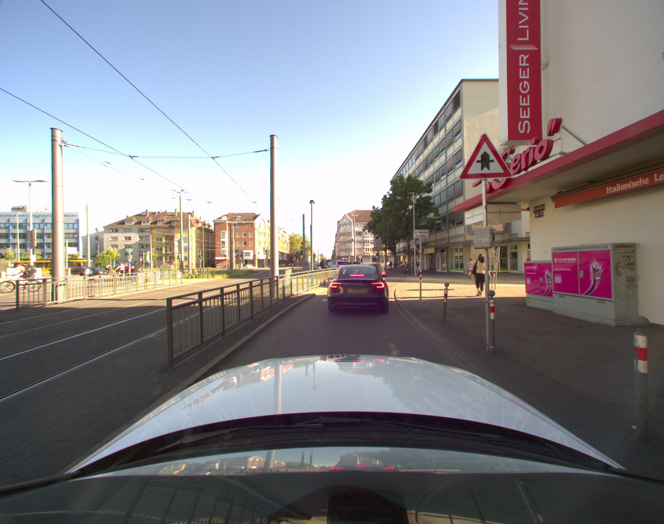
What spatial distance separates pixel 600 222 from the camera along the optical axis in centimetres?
590

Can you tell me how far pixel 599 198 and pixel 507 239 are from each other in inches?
878

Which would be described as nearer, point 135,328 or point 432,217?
point 135,328

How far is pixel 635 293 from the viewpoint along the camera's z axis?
522 cm

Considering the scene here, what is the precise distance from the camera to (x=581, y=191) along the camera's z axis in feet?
19.4

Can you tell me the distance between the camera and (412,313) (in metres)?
7.10

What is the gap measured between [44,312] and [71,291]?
6.60ft

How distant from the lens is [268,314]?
22.0ft

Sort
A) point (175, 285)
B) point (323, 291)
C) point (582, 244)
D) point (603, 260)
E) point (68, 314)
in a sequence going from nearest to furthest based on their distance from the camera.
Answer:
point (603, 260) < point (582, 244) < point (68, 314) < point (323, 291) < point (175, 285)

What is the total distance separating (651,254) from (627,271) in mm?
478

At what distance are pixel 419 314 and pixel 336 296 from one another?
2327 millimetres

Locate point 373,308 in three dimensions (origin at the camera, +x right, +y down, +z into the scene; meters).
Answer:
(1.19, 1.54, 8.06)

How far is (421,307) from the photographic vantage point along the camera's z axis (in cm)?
782

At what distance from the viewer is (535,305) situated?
7418 millimetres

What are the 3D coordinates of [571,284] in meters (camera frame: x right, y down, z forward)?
(5.76, 0.58, 6.09)

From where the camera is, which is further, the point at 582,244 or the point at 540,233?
the point at 540,233

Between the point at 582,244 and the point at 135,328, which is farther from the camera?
the point at 582,244

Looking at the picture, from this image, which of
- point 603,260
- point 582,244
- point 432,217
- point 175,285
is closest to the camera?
point 603,260

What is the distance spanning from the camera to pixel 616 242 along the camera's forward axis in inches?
218

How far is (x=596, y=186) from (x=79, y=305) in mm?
15648

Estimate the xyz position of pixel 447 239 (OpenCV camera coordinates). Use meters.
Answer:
(13.20, -2.53, 29.67)

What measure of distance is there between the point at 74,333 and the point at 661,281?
1189 cm

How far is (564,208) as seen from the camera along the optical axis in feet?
22.2
